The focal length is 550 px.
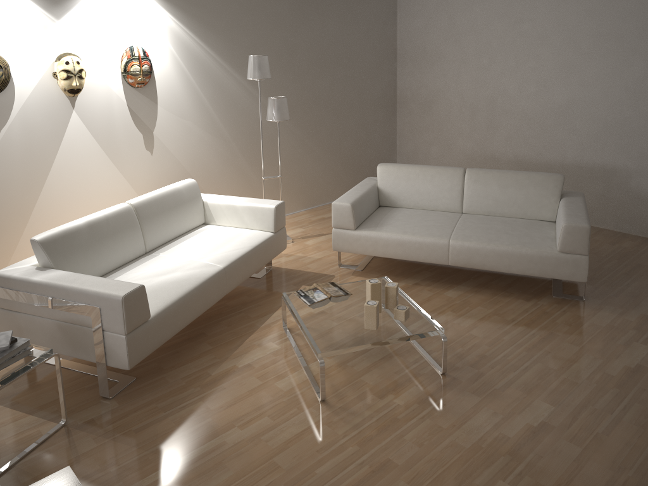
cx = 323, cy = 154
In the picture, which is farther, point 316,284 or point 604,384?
point 316,284

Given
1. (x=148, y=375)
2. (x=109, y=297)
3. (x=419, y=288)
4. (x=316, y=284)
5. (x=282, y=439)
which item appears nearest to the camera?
(x=282, y=439)

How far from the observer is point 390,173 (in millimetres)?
4636

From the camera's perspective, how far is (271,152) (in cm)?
555

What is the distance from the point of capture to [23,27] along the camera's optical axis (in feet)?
12.8

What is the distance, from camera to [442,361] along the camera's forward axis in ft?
9.58

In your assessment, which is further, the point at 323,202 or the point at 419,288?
the point at 323,202

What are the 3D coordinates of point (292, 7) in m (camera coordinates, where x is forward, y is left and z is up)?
(5.51, 0.31, 1.45)

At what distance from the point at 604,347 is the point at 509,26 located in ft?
11.2

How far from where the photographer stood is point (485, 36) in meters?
5.79

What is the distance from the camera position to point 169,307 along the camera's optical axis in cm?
297

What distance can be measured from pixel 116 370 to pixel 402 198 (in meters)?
2.50

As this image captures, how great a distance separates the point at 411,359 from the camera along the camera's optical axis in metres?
3.09

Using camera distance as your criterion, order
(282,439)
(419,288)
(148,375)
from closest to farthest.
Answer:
(282,439) → (148,375) → (419,288)

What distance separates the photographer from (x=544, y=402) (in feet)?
8.84

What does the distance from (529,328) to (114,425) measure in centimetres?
238

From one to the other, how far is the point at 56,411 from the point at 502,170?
132 inches

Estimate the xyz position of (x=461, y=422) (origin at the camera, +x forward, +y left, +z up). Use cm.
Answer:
(257, -63, -124)

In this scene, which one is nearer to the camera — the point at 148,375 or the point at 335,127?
the point at 148,375

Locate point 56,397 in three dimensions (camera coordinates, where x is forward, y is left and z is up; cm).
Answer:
(281, 136, -124)

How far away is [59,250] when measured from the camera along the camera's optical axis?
3073mm

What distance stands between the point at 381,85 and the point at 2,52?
3977mm

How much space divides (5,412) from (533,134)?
15.9 feet
